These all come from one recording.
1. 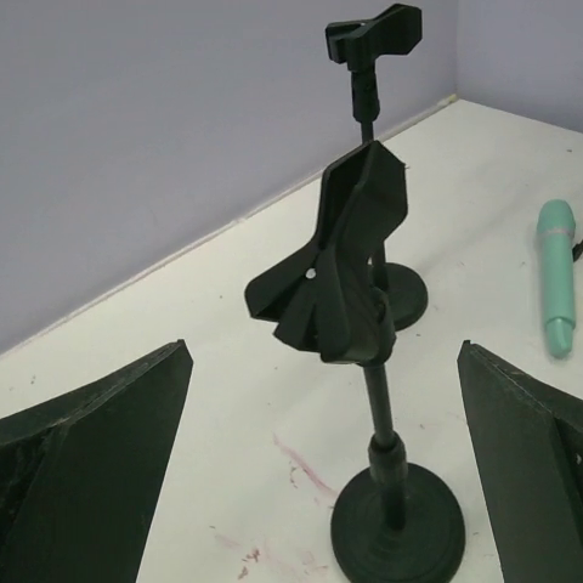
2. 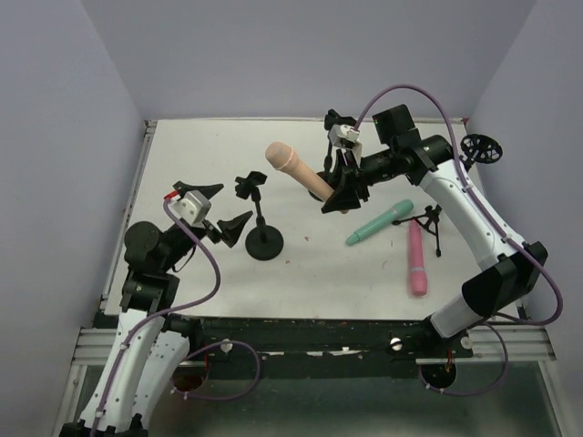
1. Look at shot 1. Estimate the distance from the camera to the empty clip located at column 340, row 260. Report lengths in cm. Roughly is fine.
17 centimetres
